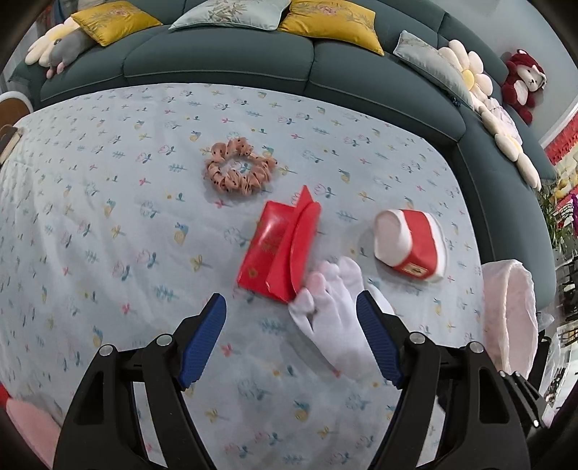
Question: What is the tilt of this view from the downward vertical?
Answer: 27 degrees

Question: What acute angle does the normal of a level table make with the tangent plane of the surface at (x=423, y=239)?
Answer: 81 degrees

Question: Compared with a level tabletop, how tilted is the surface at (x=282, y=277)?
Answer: 35 degrees

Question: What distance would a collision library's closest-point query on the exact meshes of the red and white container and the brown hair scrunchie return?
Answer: 11 cm

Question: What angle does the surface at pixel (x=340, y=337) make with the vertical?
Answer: 69 degrees

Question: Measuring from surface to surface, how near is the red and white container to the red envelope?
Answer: 6 cm

